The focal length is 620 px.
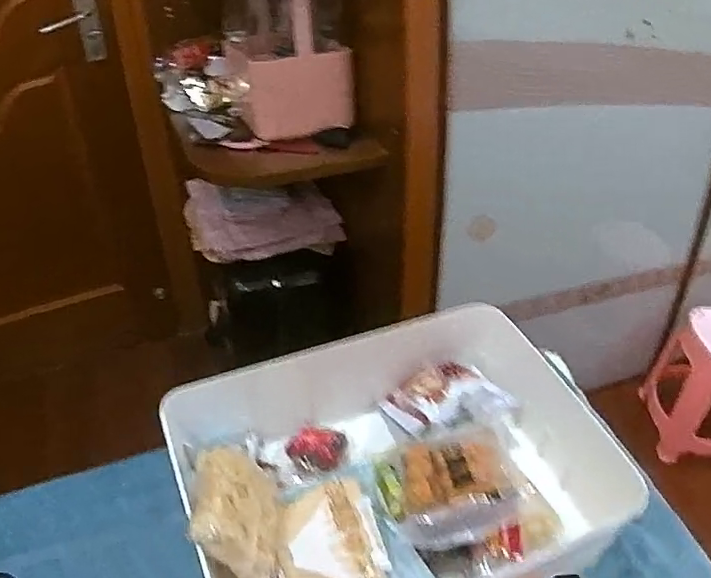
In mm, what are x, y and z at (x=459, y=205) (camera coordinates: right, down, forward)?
(179, -146, 1045)

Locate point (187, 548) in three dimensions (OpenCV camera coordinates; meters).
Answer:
(-0.135, 0.209, 0.454)

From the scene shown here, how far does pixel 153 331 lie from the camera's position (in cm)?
168.2

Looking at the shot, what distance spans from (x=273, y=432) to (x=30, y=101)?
1123 mm

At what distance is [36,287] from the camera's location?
1.49m

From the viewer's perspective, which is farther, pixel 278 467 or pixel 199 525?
pixel 278 467

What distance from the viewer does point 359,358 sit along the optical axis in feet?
1.77

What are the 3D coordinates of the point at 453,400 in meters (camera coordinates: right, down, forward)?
(0.084, 0.092, 0.514)

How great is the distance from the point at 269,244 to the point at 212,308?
0.34 meters

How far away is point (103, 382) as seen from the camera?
1.55 m

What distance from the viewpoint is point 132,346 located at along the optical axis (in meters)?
1.67

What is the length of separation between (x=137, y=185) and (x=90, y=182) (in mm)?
119

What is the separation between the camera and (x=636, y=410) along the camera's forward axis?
1498 mm

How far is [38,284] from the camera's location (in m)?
1.48

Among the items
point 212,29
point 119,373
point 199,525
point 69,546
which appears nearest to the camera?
point 199,525

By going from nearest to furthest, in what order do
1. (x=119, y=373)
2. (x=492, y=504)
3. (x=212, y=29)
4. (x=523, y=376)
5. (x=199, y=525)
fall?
(x=199, y=525) < (x=492, y=504) < (x=523, y=376) < (x=212, y=29) < (x=119, y=373)

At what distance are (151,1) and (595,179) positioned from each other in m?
0.99

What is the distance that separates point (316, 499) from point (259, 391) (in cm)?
11.4

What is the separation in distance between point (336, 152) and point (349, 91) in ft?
0.39

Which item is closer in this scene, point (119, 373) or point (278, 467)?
point (278, 467)

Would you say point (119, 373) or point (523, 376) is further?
point (119, 373)

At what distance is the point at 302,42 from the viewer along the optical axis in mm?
948

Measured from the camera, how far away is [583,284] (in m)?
1.29
